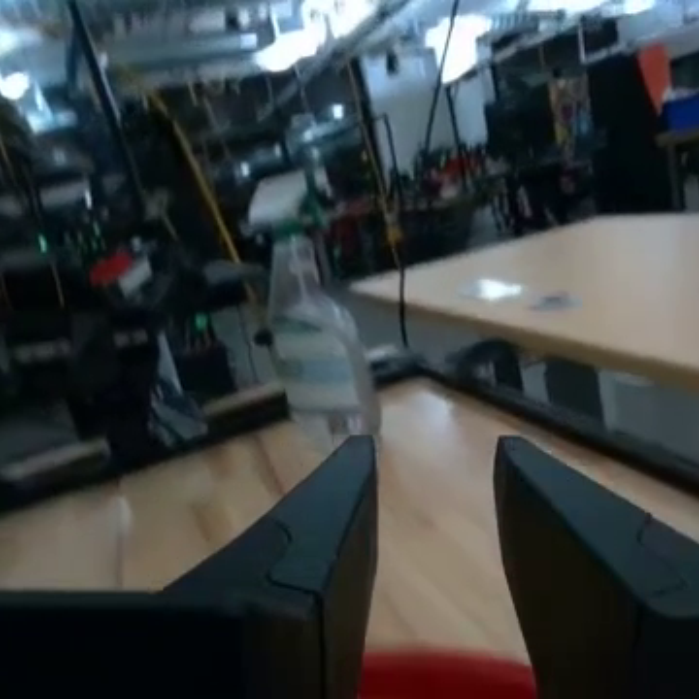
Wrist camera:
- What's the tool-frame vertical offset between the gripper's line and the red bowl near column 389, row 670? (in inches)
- Down: 4.0 inches.
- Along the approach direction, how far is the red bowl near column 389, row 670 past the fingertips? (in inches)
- Approx. 1.9 inches.
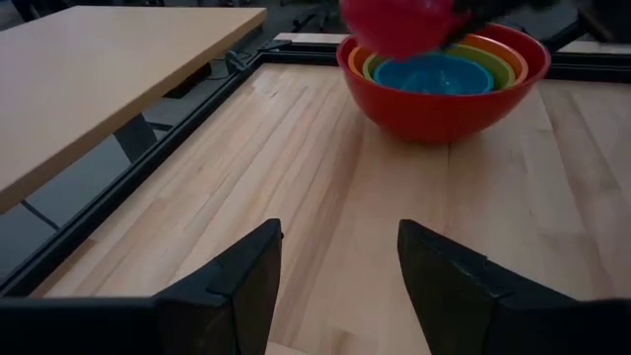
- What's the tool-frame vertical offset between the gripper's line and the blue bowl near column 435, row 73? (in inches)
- Up: 1.7 inches.
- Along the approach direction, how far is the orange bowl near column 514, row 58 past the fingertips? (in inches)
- Approx. 13.8 inches.
